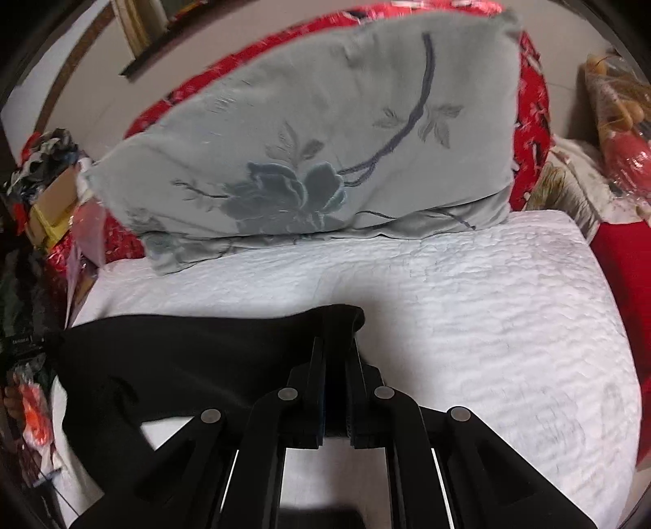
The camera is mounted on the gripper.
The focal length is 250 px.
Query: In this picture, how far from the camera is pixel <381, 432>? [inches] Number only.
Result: 2.5
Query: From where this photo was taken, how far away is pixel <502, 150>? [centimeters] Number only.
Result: 18.2
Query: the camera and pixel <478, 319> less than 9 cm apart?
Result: No
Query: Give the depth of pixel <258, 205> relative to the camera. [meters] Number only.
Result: 0.278
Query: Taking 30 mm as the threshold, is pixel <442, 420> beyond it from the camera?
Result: Yes
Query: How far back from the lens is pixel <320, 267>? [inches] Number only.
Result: 11.7
